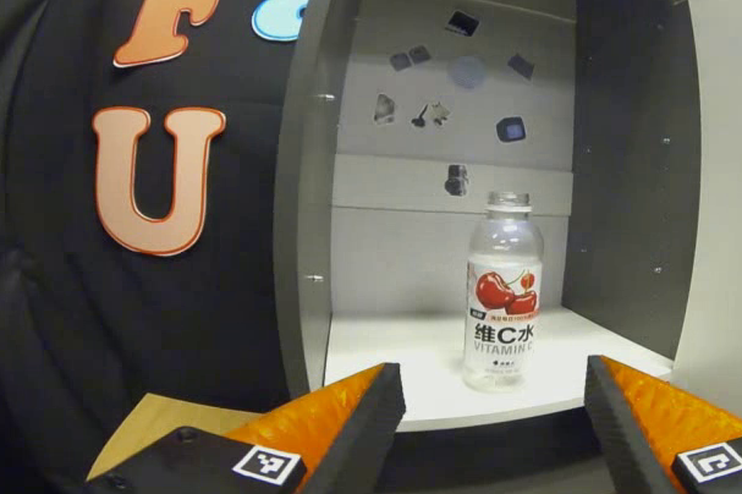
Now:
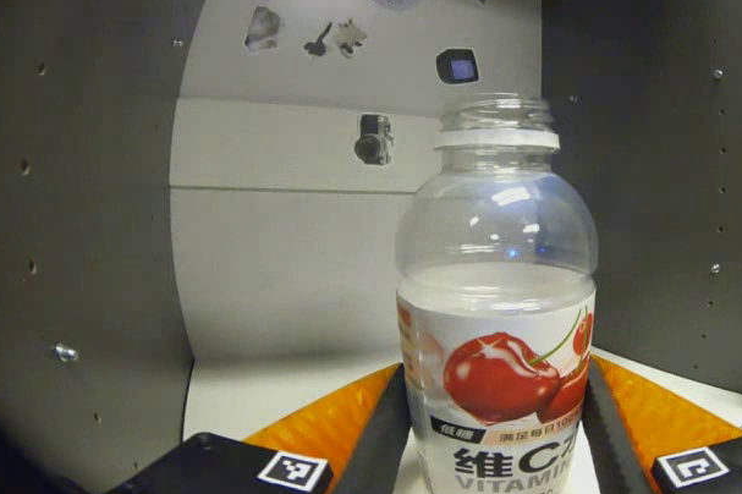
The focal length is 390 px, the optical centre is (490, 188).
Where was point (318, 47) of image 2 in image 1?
[420, 121]
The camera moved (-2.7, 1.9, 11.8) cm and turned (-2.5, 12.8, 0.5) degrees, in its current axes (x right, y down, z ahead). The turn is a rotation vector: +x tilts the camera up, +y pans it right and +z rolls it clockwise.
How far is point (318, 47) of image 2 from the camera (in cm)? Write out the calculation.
In image 1: (420, 121)
Lens distortion: too large to triangulate
Depth by eye ≈ 27.4 cm
